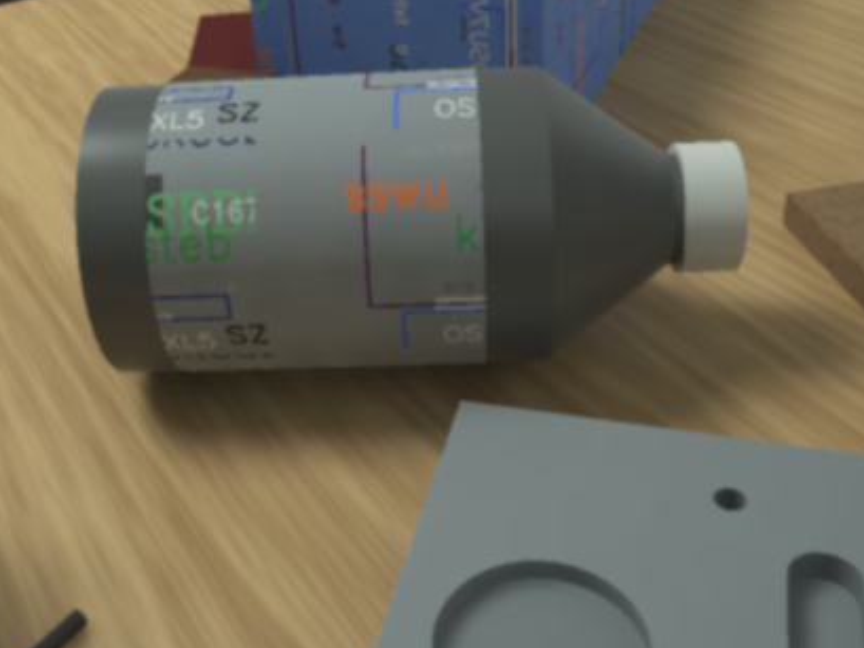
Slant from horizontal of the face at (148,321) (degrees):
84 degrees
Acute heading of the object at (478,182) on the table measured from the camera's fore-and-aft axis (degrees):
88 degrees
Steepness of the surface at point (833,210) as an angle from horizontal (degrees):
0 degrees
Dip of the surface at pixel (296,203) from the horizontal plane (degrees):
53 degrees
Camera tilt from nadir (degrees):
54 degrees
